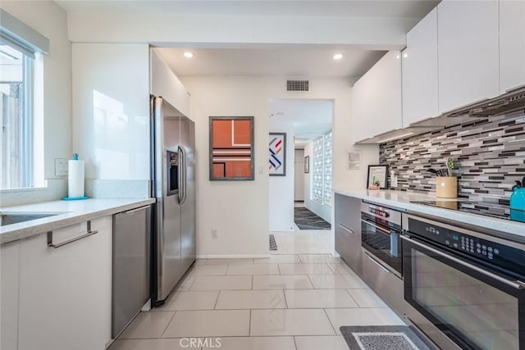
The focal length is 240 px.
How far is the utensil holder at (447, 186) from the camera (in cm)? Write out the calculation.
Edge pixels: (446, 176), (446, 198)
True size ≈ 18.6 cm
Size in the image = 198 - 176 = 22 px
Distance from the camera = focal length · true size / size in the image = 240 · 18.6 / 22 = 202.9 cm
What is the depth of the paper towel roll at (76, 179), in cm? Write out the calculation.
Edge pixels: (76, 160), (76, 198)
True size ≈ 30.8 cm
Size in the image = 198 - 160 = 38 px
Distance from the camera = focal length · true size / size in the image = 240 · 30.8 / 38 = 194.5 cm
